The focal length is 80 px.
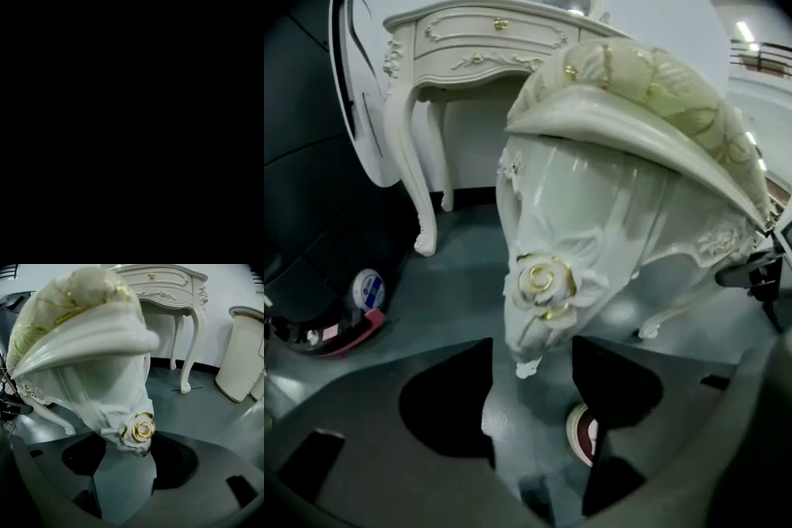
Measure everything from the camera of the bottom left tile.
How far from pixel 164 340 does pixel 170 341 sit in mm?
64

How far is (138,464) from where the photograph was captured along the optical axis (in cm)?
29.0

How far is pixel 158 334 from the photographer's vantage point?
0.63m

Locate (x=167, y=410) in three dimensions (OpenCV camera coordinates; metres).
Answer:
(0.220, 0.092, 0.465)

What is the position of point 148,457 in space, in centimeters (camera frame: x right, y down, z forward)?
(7.9, 28.3, 30.5)

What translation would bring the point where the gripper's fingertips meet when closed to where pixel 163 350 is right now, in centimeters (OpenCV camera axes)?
(35.1, -52.4, 62.7)

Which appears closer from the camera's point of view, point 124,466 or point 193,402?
point 124,466

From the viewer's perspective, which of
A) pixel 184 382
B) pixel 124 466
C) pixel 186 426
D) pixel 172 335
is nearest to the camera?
pixel 124 466

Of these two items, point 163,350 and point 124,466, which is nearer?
point 124,466

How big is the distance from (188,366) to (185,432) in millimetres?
382

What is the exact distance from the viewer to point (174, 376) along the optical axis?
700 mm

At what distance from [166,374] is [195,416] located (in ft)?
1.56

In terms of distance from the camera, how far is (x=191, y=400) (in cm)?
48.4

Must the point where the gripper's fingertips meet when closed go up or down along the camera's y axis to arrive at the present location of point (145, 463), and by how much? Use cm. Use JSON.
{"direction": "down", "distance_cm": 25.6}

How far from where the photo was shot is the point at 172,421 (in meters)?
0.41

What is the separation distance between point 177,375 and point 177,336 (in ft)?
1.19

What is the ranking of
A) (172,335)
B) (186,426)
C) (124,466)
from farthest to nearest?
1. (172,335)
2. (186,426)
3. (124,466)

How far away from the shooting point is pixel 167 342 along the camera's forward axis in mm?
667

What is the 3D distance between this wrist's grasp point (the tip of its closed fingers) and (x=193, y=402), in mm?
576

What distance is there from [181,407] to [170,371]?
43.9 centimetres

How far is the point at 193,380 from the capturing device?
0.62 metres

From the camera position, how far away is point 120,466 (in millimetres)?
286

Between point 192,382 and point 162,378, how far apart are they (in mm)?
273

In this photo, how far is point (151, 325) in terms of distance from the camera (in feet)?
1.92

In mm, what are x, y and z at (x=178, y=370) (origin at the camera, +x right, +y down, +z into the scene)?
(507, -280, 770)

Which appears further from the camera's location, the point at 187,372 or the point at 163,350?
the point at 163,350
